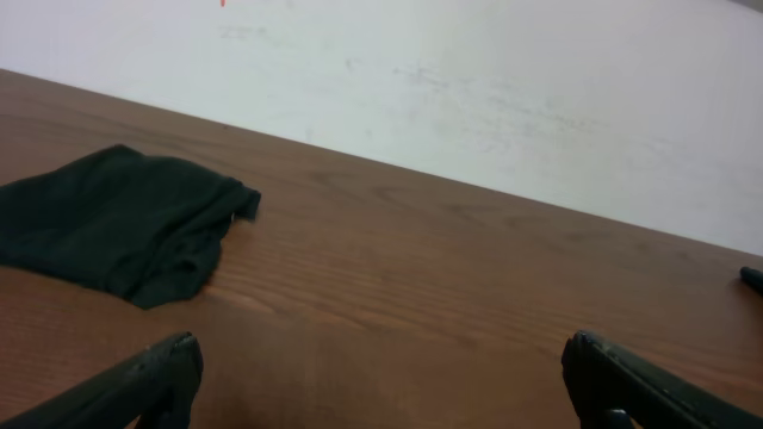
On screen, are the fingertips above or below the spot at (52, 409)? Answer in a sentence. The fingertips appear above the spot at (52, 409) in the camera image.
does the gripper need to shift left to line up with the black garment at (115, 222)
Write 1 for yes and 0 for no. 1
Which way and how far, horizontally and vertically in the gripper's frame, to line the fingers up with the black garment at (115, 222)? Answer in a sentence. Aligning the claw with the black garment at (115, 222) in the tool frame takes 0.217 m left and 0.068 m down.
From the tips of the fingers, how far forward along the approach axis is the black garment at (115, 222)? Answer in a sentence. The approach-axis offset between the TCP and the black garment at (115, 222) is 0.202 m.
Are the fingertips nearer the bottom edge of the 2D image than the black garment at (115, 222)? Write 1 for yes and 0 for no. 1.
